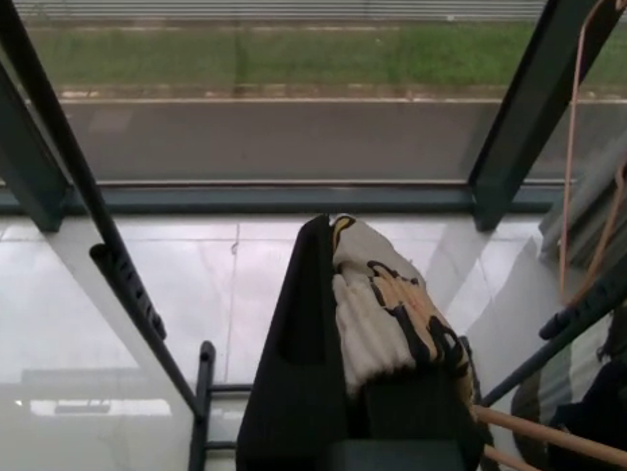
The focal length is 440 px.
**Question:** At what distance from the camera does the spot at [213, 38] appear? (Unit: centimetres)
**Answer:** I'd say 114.5cm.

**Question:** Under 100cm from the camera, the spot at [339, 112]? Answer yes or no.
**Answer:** no

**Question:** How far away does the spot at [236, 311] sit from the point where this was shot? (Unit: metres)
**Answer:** Depth: 1.326m.

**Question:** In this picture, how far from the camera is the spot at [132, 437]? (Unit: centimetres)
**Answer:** Roughly 109.7cm.

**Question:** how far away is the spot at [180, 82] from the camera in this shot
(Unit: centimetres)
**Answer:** I'd estimate 124.1cm.

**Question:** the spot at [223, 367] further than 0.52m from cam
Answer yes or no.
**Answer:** yes

